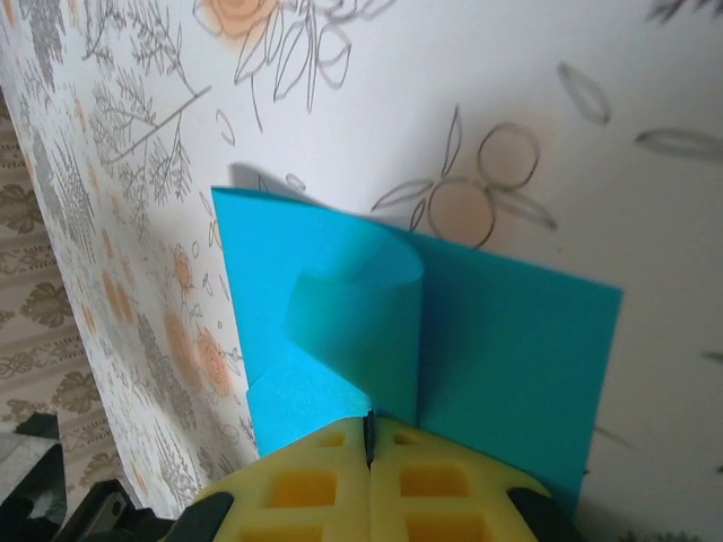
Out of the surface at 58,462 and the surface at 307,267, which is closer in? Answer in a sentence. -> The surface at 307,267 is closest.
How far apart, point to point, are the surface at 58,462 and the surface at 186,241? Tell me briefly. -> Best guess: 88 mm.
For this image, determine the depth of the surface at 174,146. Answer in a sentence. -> The surface at 174,146 sits about 143 mm away.
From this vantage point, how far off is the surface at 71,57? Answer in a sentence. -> It's about 218 mm away.
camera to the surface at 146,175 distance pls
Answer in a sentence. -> Its depth is about 175 mm.
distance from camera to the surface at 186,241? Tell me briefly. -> Maybe 158 mm.
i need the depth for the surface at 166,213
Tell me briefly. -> Depth: 168 mm.
